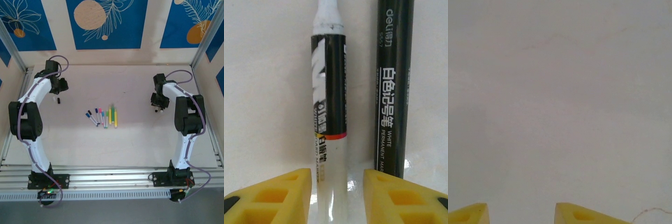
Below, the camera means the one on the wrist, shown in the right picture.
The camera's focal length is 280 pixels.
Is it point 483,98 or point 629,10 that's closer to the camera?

It's point 483,98.

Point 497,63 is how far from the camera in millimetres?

Maybe 191 mm.

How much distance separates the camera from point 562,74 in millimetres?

Depth: 207 mm.

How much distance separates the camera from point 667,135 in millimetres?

Maybe 236 mm.

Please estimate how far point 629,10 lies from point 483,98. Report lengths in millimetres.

It comes to 134 mm.

